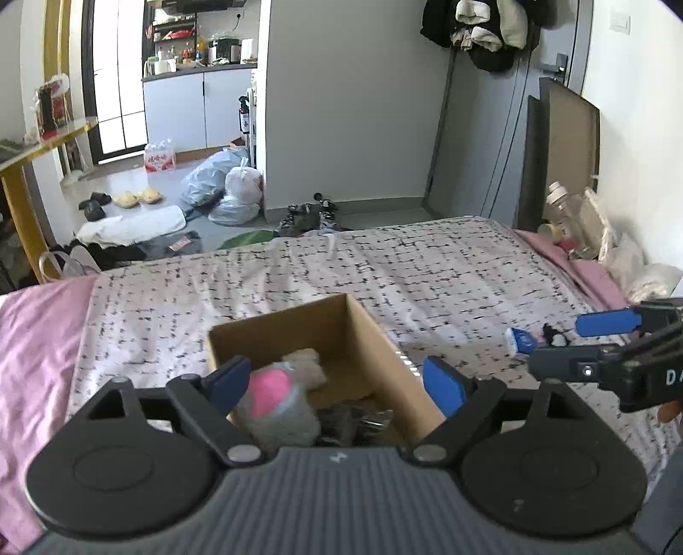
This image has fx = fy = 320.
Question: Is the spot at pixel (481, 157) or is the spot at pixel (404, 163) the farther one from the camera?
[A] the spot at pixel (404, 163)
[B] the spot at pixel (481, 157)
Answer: [A]

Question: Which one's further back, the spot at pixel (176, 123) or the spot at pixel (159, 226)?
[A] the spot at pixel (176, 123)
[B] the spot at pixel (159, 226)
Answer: [A]

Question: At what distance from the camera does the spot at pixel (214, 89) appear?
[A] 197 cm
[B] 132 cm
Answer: [A]

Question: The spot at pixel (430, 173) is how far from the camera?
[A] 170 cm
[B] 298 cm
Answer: [A]

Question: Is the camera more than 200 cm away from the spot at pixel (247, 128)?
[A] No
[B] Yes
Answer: [A]

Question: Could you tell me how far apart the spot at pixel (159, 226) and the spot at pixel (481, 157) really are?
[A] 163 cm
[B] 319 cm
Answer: [A]

